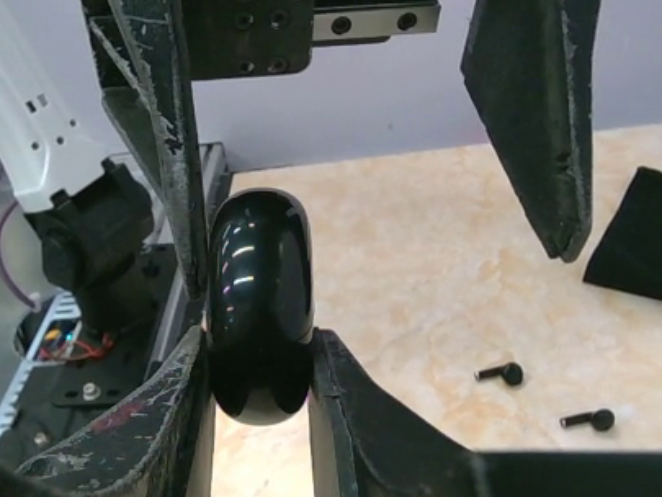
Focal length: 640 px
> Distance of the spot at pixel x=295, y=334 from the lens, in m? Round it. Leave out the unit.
0.12
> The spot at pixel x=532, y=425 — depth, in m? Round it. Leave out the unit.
0.44
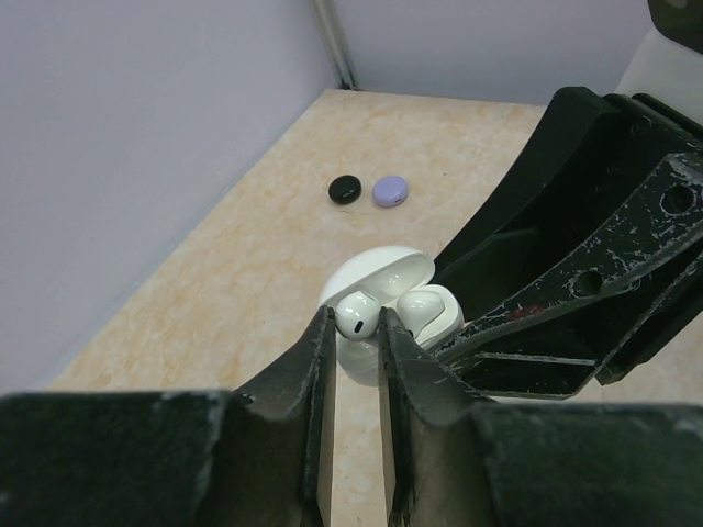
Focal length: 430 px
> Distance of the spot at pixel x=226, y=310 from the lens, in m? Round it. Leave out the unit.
0.57
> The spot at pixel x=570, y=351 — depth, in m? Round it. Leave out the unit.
0.16
